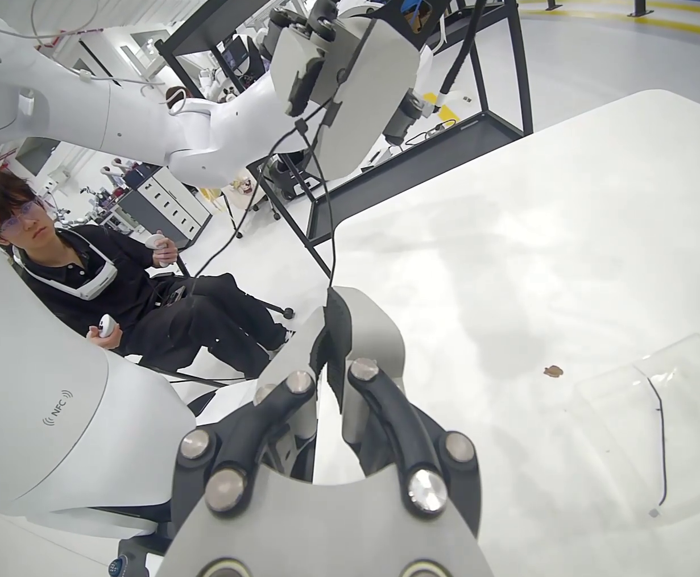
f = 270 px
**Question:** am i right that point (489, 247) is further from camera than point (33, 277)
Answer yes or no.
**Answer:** No.

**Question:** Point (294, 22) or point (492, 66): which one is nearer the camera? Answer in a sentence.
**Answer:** The nearer one is point (294, 22).

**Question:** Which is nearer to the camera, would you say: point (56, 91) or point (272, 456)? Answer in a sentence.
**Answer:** The nearer one is point (272, 456).

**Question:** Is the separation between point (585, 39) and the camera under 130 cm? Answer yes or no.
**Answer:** No.

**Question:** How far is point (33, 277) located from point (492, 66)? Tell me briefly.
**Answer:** Close to 313.9 cm.

